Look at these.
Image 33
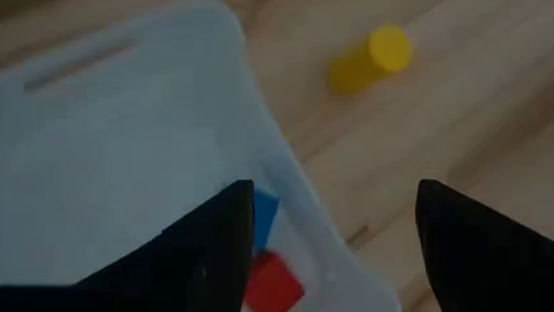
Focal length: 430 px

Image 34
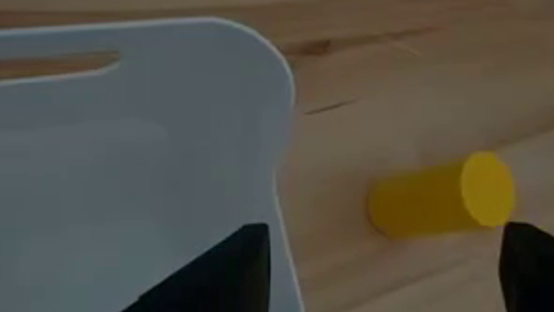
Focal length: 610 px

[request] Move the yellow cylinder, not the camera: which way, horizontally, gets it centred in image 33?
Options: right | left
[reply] left
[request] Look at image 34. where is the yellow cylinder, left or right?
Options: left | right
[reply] right
